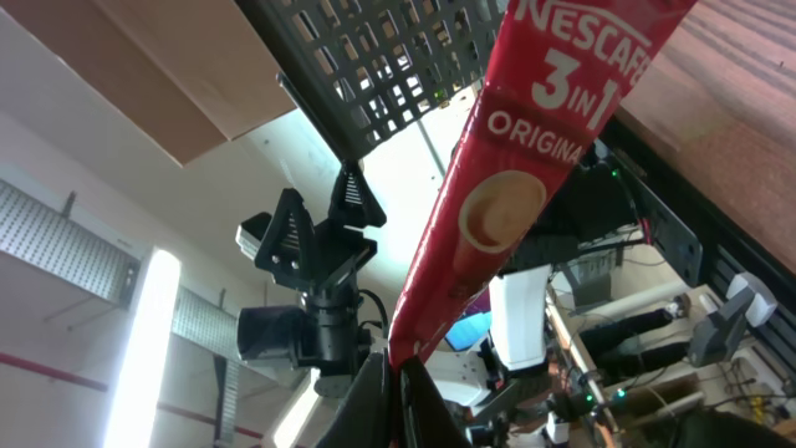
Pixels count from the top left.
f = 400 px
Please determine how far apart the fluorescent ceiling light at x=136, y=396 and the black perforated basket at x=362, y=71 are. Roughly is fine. 1889 millimeters
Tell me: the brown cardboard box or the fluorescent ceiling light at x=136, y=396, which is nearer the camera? the brown cardboard box
